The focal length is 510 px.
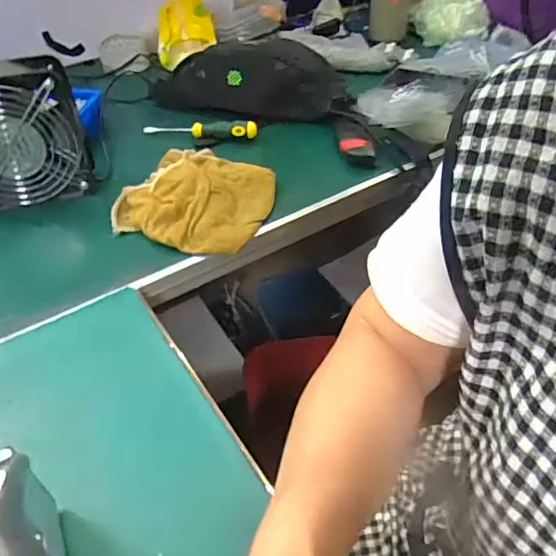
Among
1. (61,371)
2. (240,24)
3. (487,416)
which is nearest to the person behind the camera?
(487,416)

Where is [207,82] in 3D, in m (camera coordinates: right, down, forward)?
(-0.101, -0.280, 0.732)

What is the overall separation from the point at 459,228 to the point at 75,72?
86.9 cm

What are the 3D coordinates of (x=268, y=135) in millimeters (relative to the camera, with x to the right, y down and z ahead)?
(-13, -194, 697)

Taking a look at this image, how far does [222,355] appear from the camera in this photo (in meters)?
1.177

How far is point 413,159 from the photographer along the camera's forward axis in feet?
2.092

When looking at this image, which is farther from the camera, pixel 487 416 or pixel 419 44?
pixel 419 44

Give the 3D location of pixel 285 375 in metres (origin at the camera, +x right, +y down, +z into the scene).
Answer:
(0.015, 0.204, 1.073)

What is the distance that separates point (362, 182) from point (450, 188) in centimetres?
35.8

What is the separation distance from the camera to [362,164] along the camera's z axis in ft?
2.091

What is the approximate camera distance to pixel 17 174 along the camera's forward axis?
57.6 centimetres

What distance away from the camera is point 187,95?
2.484ft

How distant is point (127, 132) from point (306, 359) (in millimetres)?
580

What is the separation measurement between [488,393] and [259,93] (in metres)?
0.576

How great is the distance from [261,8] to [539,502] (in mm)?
1005

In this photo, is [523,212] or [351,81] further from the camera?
[351,81]

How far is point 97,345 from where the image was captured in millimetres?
442

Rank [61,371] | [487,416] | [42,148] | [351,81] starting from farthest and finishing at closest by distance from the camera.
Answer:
[351,81], [42,148], [61,371], [487,416]

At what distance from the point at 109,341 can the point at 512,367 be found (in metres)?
0.320

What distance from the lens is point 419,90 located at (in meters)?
0.666

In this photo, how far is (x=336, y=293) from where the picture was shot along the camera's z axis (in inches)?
53.79

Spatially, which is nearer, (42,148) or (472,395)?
(472,395)

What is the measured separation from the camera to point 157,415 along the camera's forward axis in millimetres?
387
